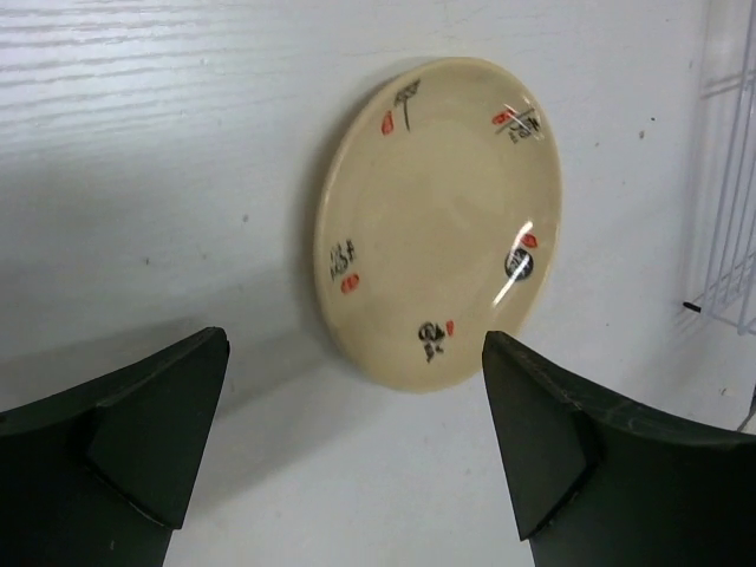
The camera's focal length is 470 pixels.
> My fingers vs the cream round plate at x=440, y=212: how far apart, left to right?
Around 3.9 cm right.
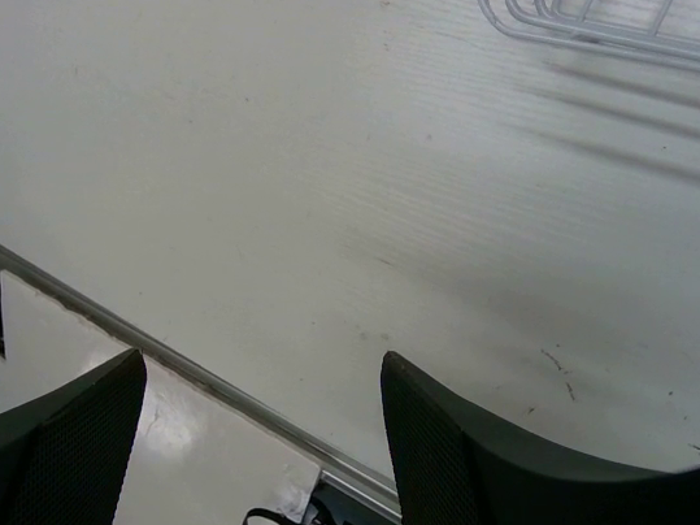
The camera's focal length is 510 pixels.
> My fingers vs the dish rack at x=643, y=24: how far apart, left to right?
Around 17.0 cm right.
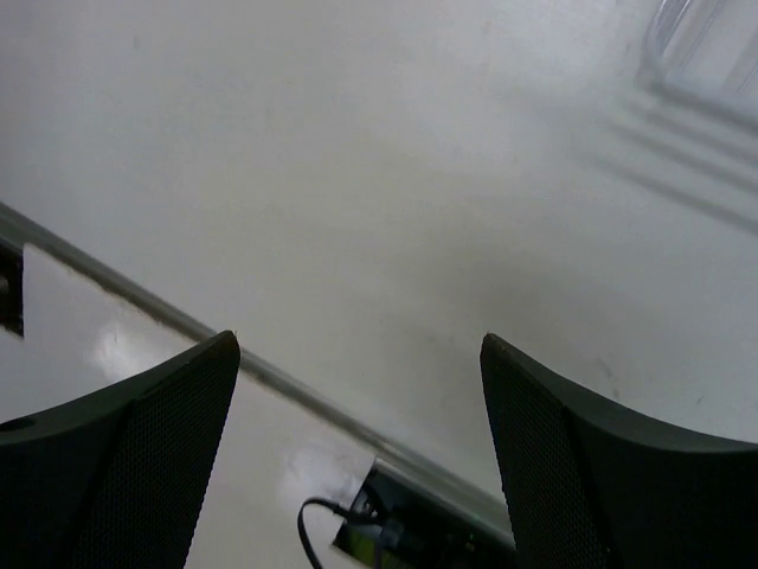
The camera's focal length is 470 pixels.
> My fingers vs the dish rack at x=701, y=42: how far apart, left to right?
Around 17.1 cm right.
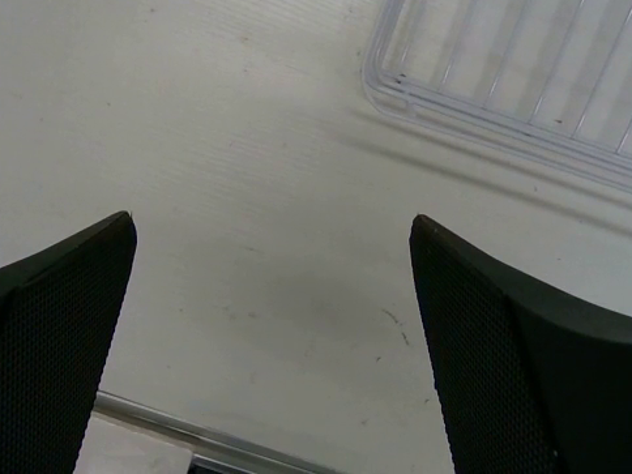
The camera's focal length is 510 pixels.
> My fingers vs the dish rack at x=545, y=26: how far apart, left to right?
Around 16.9 cm right.
